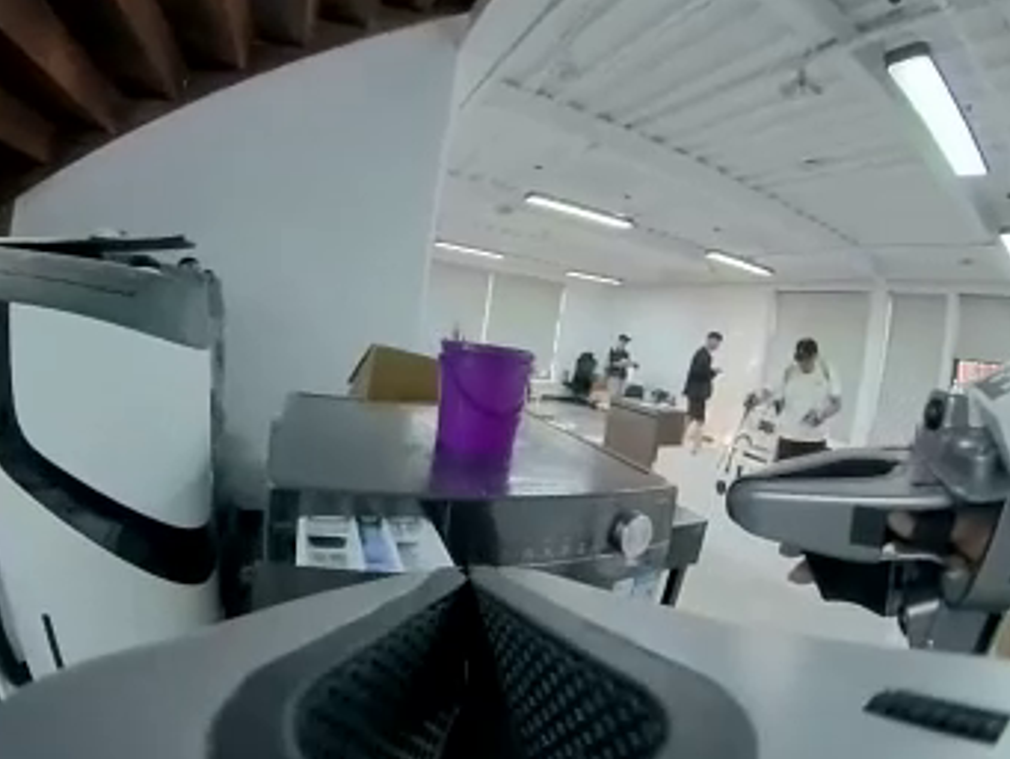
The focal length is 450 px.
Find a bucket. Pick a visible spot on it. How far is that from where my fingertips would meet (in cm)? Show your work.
Where the fingertips would meet: at (486, 550), depth ≈ 11.0 cm
Bucket: at (481, 380), depth ≈ 69.6 cm
Forward = object depth - fingertip depth = 69.6 - 11.0 = 58.6 cm
Right of the fingertips ≈ 3.2 cm
Down from the fingertips ≈ 0.4 cm
Straight-line distance = √(forward² + right² + down²) = √(58.6² + 3.2² + 0.4²) = 58.7 cm
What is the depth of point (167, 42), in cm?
120.6
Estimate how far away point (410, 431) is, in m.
0.793
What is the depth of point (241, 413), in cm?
176.3
